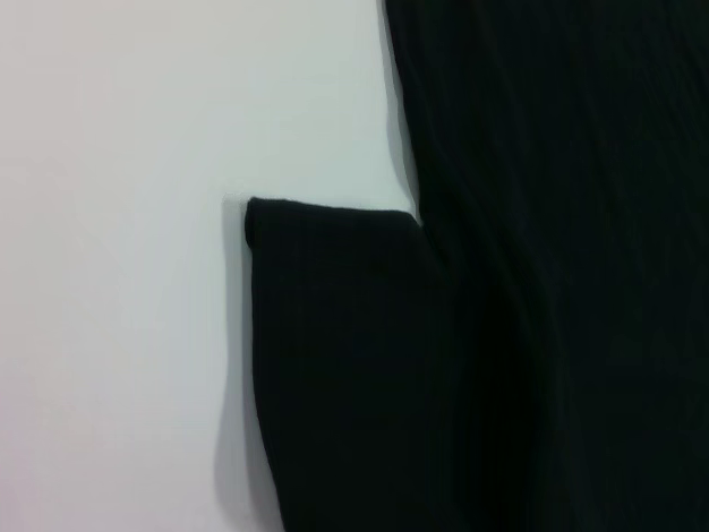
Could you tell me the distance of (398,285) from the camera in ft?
0.861

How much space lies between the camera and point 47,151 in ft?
0.702

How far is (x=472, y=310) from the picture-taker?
0.272 m

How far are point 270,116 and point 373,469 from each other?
13.7 cm

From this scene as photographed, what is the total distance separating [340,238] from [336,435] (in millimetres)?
73

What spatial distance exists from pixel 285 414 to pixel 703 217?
0.933 feet

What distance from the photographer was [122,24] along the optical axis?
25.0cm

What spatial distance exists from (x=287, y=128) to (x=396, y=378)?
0.106 metres

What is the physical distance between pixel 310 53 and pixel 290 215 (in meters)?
0.083

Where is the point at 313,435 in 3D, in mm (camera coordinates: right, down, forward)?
(-13, 54, 221)

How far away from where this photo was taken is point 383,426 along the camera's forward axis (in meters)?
0.231

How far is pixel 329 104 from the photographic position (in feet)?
0.941

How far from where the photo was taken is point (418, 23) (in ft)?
1.114

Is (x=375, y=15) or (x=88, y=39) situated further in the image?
(x=375, y=15)

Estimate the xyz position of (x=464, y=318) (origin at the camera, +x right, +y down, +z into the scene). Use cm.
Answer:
(4.3, 2.1, 27.0)

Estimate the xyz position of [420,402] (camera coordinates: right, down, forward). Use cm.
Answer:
(2.3, 4.8, 24.3)

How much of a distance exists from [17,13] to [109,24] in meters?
0.030

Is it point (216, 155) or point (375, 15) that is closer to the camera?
point (216, 155)

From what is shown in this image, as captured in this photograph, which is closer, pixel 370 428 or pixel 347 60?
pixel 370 428

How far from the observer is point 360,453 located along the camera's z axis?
0.225m

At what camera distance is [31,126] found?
0.215 m
